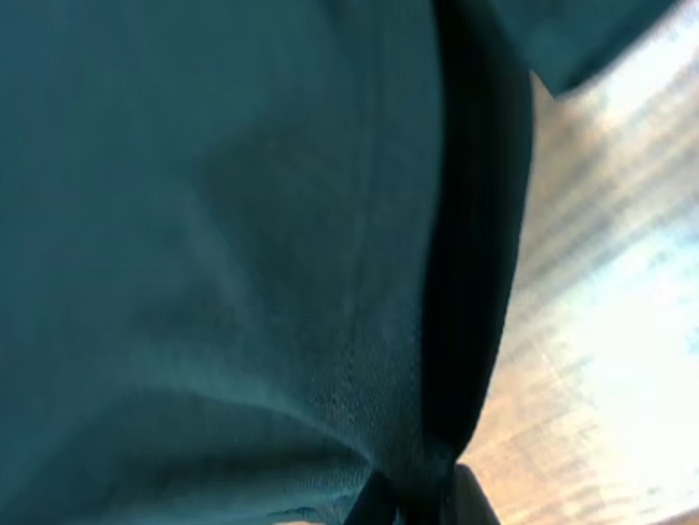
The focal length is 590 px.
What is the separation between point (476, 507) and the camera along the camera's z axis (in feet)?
0.239

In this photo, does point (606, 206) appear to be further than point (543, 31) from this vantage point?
Yes

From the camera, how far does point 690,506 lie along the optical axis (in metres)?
0.212

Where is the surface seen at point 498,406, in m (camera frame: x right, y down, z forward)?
(0.061, 0.059, 0.234)

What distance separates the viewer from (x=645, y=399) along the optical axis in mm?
202

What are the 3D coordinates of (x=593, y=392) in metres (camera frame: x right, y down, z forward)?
(0.093, 0.049, 0.211)

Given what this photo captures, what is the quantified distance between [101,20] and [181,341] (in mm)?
135

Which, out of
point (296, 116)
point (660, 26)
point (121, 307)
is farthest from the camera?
point (121, 307)

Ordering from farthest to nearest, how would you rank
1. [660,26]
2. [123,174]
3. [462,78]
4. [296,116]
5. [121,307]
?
[121,307], [123,174], [296,116], [462,78], [660,26]

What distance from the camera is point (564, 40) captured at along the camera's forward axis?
15.8 cm

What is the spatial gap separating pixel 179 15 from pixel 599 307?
18.2 cm

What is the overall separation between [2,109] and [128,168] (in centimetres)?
7.2

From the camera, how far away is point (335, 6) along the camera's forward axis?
0.189 meters

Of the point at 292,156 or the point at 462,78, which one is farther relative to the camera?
the point at 292,156

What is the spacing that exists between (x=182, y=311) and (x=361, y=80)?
137 mm

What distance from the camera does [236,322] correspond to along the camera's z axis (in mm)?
256

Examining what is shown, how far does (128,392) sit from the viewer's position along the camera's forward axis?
0.300 metres

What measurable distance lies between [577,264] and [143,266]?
7.43 inches

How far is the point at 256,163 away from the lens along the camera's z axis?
0.228m

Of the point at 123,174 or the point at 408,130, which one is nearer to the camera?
the point at 408,130

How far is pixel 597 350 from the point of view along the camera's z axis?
0.204m

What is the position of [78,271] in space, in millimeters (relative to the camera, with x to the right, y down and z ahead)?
(-130, 5, 299)

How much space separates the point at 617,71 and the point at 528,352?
0.105 m
